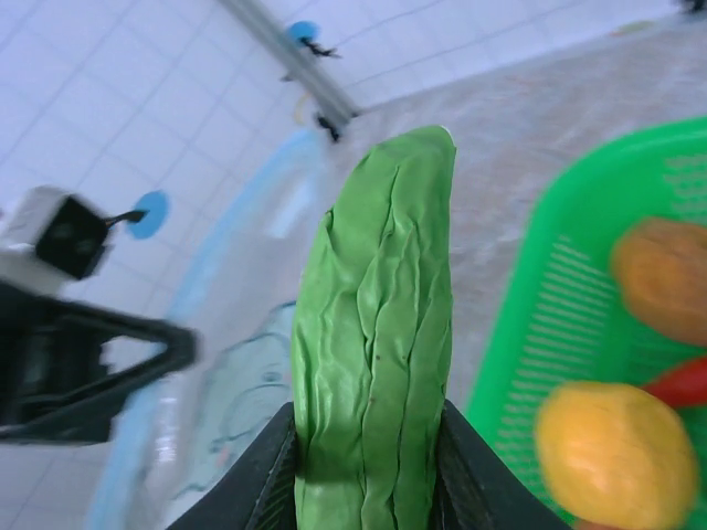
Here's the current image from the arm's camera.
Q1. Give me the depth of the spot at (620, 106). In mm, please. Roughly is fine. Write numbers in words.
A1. Four hundred seven millimetres.

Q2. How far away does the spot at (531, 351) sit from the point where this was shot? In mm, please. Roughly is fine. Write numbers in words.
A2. Two hundred fifty-eight millimetres.

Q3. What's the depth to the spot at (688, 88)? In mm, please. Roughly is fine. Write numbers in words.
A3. Three hundred sixty-eight millimetres.

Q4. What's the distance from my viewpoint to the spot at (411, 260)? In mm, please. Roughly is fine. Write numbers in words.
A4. Seventy-nine millimetres.

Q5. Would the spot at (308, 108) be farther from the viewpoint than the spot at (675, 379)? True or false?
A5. True.

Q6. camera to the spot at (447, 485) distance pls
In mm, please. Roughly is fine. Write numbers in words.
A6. Seventy-two millimetres.

